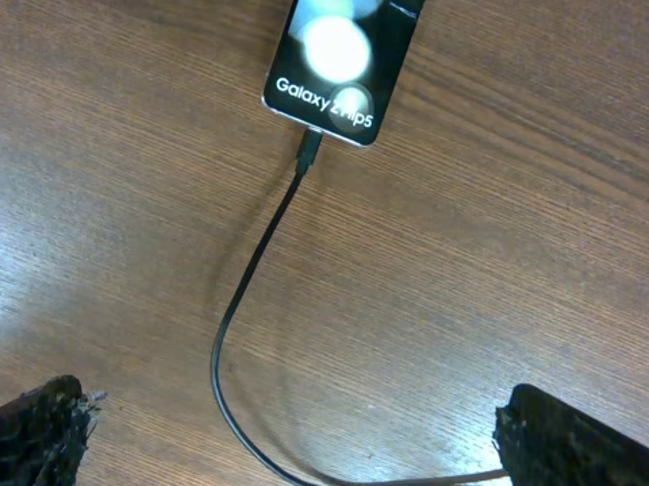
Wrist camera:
**Question:** Estimate the distance between the camera and pixel (533, 344). Give it in centimeters.
**Answer:** roughly 28.0 cm

**Question:** Between pixel (184, 154) and pixel (27, 466), which is further from where the shot was taken?
**Answer:** pixel (184, 154)

**Question:** Would you say pixel (103, 382) sits under 40 cm away from the camera? Yes or no?
**Answer:** yes

**Question:** What's the depth of pixel (208, 253) in this frame, in centimeters?
**Answer:** roughly 26.9 cm

**Question:** So how far is pixel (27, 466) from pixel (103, 382), in centimeters?
**Answer:** roughly 22.4 cm

**Question:** How far into the scene is pixel (181, 408), counting from the camera, in centimeters?
**Answer:** roughly 27.6 cm

**Question:** In this picture, how far from the camera is pixel (404, 462), in centimeters?
**Answer:** roughly 28.3 cm

**Question:** Any idea how far pixel (533, 344) is from pixel (184, 154), in centimeters?
**Answer:** roughly 24.6 cm

